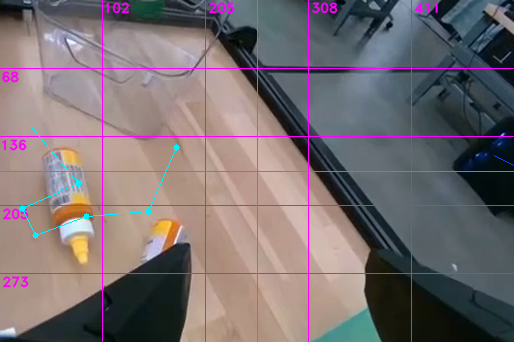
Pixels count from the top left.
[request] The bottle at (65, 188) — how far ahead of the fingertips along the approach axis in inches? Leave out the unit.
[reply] 8.8
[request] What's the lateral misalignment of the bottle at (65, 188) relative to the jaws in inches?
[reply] 6.9 to the left
